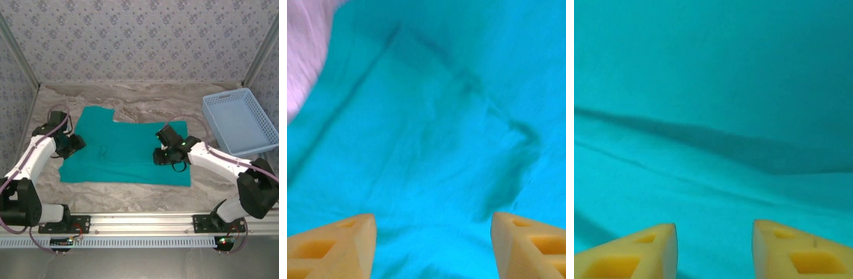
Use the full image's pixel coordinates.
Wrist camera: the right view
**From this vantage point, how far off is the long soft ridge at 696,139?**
Around 15.7 centimeters.

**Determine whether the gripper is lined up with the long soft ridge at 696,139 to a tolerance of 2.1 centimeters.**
Yes.

